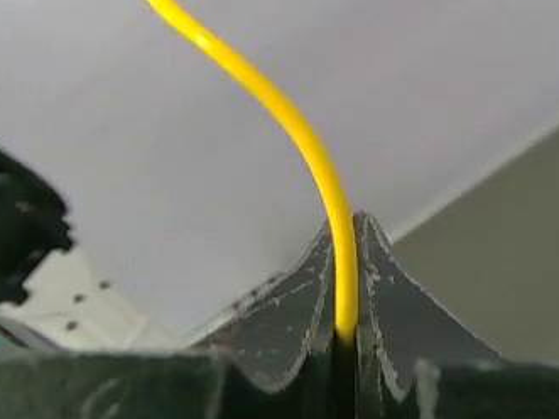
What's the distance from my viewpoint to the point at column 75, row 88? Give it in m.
0.749m

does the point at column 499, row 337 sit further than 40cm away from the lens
yes

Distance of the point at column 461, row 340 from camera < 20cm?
yes

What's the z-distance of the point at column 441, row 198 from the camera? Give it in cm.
85.3cm

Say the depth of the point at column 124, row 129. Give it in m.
0.780m

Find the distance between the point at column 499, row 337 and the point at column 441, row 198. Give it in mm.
259mm

